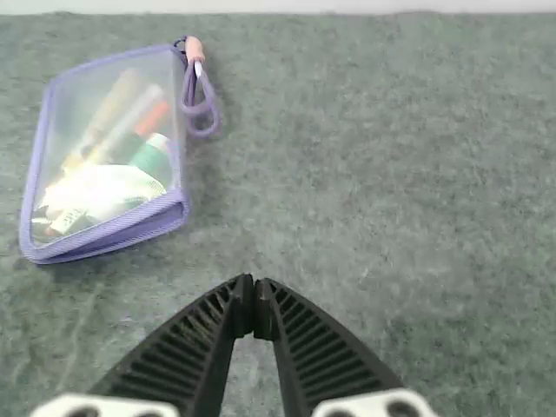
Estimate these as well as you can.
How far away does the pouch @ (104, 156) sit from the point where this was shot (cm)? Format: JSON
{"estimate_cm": 30.5}

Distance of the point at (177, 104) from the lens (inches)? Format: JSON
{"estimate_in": 13.5}

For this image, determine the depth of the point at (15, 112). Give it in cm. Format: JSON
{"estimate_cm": 36.8}

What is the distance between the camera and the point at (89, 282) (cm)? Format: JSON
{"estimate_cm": 26.1}

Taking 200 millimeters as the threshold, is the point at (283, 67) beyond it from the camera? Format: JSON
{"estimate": true}

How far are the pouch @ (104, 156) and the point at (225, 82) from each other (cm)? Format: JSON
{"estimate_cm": 13.9}

